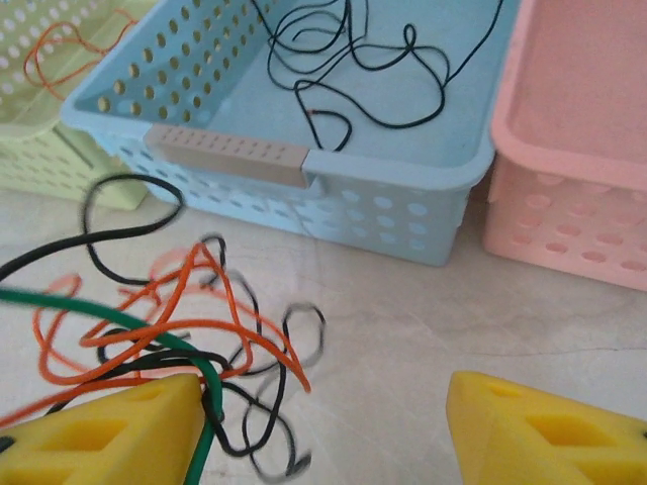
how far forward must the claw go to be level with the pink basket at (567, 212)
7.2 centimetres
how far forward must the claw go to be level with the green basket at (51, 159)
16.2 centimetres
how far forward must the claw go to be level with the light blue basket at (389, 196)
8.2 centimetres
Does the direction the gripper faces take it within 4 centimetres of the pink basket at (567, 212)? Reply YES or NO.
NO
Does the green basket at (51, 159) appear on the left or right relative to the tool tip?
Left
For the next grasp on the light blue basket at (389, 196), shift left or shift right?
Right
